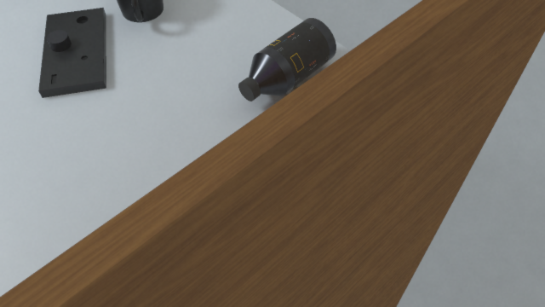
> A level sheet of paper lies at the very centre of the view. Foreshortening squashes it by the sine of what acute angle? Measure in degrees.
53
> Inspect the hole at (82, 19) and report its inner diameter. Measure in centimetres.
1.9
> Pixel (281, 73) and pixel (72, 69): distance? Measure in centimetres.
31.3
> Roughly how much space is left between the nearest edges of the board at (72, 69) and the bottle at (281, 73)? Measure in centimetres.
20.0
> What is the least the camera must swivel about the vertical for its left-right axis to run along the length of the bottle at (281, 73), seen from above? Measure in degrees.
46
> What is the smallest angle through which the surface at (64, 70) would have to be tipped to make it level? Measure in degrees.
0
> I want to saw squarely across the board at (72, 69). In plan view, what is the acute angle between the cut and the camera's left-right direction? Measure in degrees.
11
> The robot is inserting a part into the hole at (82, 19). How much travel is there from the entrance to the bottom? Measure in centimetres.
0.7
